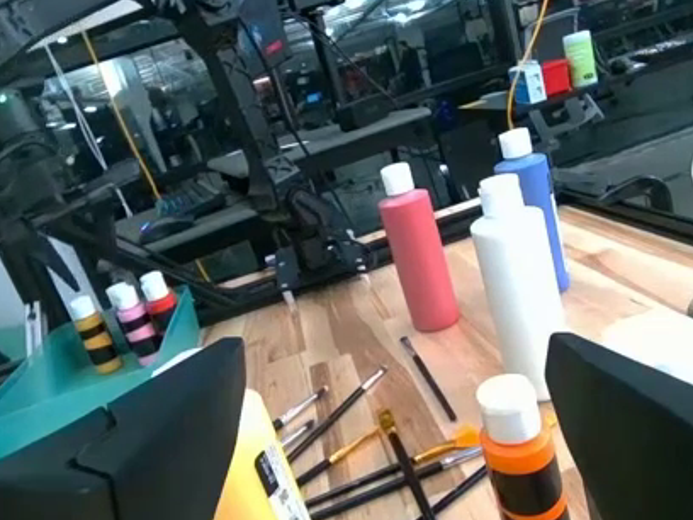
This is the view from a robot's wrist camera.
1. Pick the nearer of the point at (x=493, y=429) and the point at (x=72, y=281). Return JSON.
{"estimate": "point at (x=493, y=429)"}
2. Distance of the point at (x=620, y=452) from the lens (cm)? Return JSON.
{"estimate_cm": 8.1}
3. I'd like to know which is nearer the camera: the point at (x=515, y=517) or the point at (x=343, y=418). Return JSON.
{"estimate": "point at (x=515, y=517)"}
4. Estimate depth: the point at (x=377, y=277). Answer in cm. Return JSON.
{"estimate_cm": 74.2}
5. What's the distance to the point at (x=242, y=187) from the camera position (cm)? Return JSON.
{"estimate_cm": 122.6}
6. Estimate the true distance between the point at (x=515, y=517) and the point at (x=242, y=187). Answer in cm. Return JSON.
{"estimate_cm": 105.5}
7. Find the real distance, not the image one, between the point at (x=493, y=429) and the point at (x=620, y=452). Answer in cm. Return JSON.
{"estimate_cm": 17.9}
